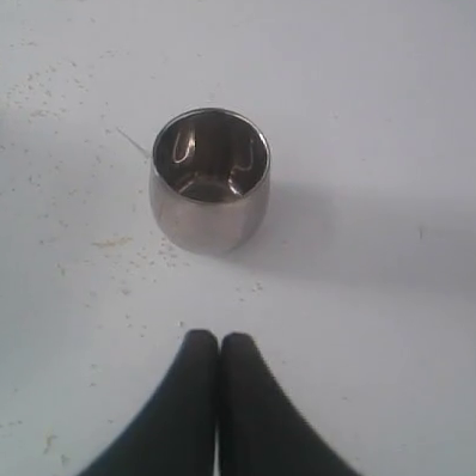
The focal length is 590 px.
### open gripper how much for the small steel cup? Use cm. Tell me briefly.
That'd be about 6.6 cm.

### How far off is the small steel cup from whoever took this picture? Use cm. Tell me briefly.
39.5 cm from the camera.

